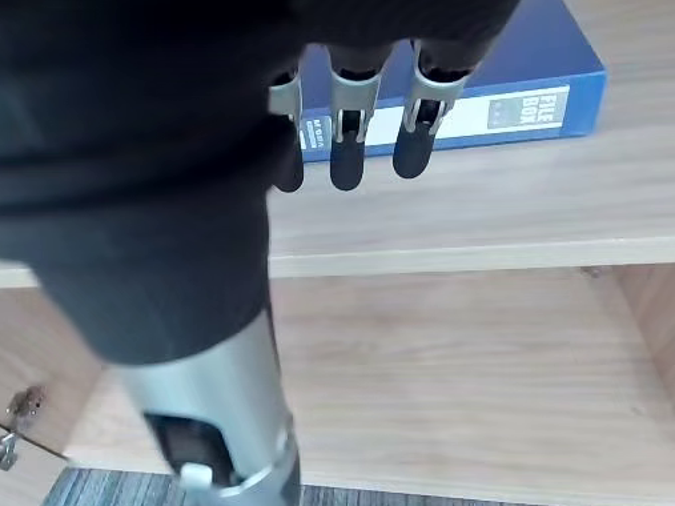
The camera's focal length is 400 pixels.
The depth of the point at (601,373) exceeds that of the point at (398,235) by 0.30 metres.
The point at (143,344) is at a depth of 0.06 metres.
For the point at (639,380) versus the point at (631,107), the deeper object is the point at (639,380).
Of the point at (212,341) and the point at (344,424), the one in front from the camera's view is the point at (212,341).
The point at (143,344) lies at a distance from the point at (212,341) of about 0.01 metres.
